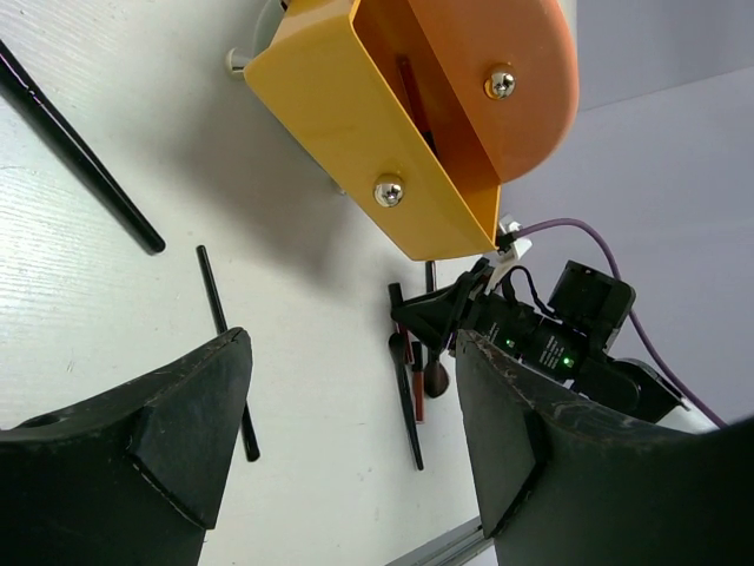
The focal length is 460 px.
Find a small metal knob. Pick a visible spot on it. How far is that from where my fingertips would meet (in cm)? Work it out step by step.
Where the fingertips would meet: pixel (351, 339), depth ~ 14.9 cm
Small metal knob: pixel (389, 188), depth ~ 31.3 cm
Forward = object depth - fingertip depth = 31.3 - 14.9 = 16.4 cm
Right of the fingertips ~ 2.0 cm
Down from the fingertips ~ -8.4 cm
Total distance = sqrt(forward**2 + right**2 + down**2) = sqrt(16.4**2 + 2.0**2 + (-8.4)**2) = 18.5 cm
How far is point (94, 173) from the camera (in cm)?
28.1
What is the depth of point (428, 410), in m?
0.62
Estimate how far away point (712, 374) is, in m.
0.66
